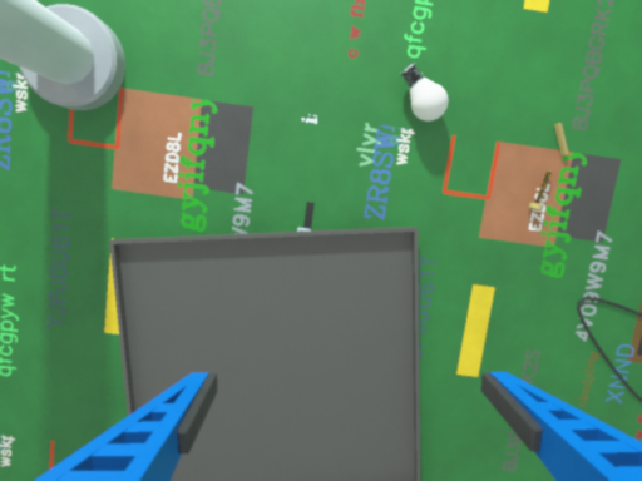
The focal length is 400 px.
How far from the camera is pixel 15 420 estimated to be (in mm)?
427

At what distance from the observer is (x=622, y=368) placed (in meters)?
0.435

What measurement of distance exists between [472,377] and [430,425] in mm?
69

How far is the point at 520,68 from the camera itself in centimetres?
39.4

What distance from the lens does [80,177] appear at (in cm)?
39.7

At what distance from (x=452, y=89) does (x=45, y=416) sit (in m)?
0.541

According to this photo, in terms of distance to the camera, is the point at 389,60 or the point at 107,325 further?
the point at 107,325

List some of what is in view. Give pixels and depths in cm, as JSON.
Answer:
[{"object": "bolt", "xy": [537, 202], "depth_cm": 40.3}, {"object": "bulb", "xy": [424, 95], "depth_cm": 36.5}, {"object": "tray", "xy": [280, 348], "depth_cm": 42.1}]

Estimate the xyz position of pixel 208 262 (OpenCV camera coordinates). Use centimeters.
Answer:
(-11.4, 2.2, 40.8)

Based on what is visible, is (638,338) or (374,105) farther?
(638,338)

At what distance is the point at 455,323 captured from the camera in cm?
42.5

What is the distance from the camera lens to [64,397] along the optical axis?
0.425 meters

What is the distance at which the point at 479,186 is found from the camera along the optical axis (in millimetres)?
407

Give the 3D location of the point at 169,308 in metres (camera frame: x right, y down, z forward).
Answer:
(-0.156, 0.070, 0.413)

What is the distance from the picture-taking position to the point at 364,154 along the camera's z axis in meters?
0.401

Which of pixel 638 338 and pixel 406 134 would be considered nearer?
pixel 406 134

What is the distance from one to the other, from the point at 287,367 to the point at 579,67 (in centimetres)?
42.3

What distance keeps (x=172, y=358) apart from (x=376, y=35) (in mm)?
386
